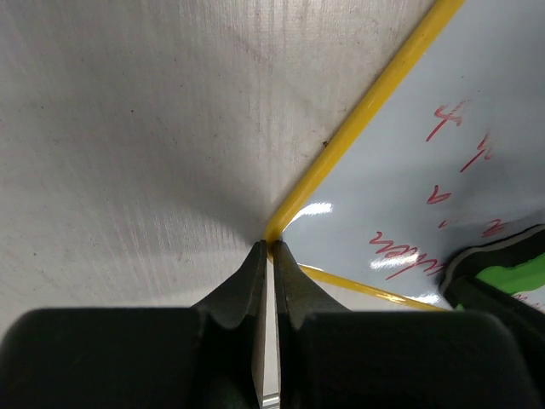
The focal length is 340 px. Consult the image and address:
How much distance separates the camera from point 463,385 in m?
0.027

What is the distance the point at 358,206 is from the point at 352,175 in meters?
0.019

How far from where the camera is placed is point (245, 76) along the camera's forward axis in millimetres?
97

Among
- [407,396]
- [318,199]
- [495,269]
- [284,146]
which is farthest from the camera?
[495,269]

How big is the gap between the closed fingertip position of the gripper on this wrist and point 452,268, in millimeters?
115

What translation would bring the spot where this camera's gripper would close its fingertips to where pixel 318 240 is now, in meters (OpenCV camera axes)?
(0.023, -0.005, 0.001)

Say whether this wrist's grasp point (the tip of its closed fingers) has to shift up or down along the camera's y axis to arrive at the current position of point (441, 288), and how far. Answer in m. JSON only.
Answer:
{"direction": "down", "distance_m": 0.029}

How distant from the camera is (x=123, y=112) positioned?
0.315 feet

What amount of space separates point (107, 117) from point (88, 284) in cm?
7.5

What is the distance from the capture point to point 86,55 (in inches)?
3.36

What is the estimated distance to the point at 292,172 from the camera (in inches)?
4.76

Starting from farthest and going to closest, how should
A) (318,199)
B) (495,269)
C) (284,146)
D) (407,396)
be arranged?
1. (495,269)
2. (318,199)
3. (284,146)
4. (407,396)

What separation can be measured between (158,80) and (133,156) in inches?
1.03

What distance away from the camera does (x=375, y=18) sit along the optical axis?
0.308 ft

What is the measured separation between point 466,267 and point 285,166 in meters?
0.134

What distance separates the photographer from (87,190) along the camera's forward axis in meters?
0.109

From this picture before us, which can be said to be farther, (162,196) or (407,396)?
(162,196)

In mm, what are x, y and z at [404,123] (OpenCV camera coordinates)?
(49, -33, 120)

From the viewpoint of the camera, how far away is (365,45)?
0.322ft

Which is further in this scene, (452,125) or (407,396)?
(452,125)

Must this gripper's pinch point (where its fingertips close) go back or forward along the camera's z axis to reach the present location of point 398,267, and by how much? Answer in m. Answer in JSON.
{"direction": "forward", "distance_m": 0.032}

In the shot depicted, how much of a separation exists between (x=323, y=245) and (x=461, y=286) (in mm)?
95

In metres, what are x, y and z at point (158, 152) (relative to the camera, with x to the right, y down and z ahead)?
(-0.036, -0.019, 0.106)

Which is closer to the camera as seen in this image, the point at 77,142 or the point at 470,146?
the point at 77,142

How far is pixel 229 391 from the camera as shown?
5.2 centimetres

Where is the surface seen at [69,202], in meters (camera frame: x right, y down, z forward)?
(-0.068, -0.004, 0.110)

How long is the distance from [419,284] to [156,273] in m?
0.151
